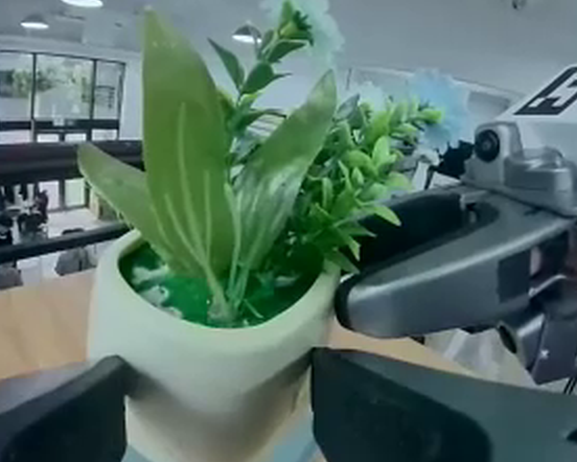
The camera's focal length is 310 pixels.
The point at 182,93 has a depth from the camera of 0.071 metres.
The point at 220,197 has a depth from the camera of 0.083 metres.
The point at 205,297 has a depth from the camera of 0.092 metres.
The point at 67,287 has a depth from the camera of 0.534 metres.
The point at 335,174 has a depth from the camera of 0.104 metres.
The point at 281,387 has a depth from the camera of 0.096 metres.
